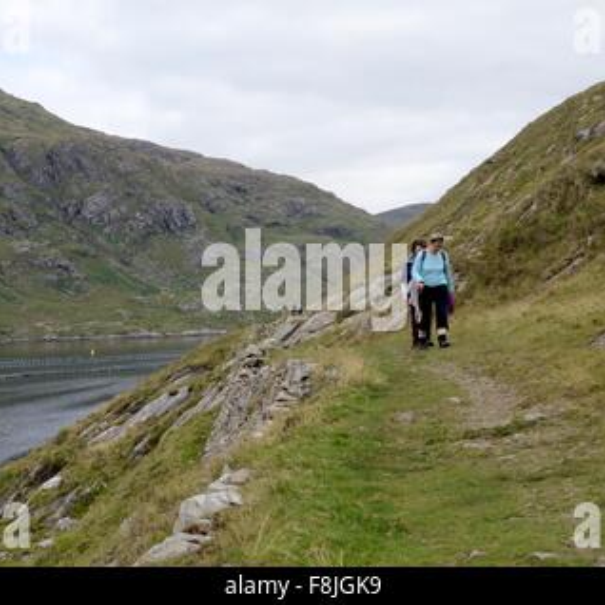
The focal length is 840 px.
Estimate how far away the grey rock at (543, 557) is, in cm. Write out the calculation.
Edges: (531, 555), (559, 556)
True size ≈ 34.7 cm
Size in pixels = √((559 - 531)² + (556 - 555)²) = 28 px
Distance from the camera = focal length · true size / size in pixels = 840 · 34.7 / 28 = 1041.0 cm
